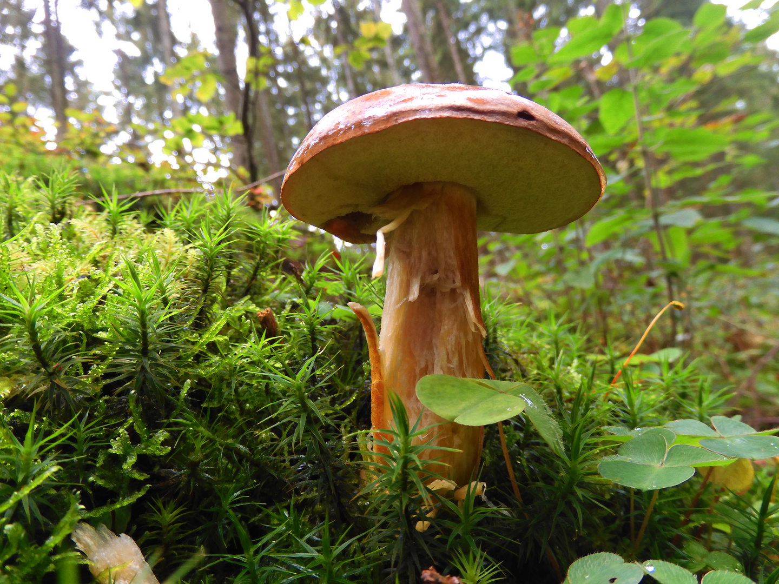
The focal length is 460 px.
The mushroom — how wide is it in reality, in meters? about 0.074 metres
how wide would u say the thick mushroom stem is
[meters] about 0.024 metres
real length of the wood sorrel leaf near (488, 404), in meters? about 0.029 metres
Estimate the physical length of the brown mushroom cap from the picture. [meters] about 0.070 metres
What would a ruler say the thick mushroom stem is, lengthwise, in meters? about 0.072 metres
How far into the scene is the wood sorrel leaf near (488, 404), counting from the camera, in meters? about 0.089 metres
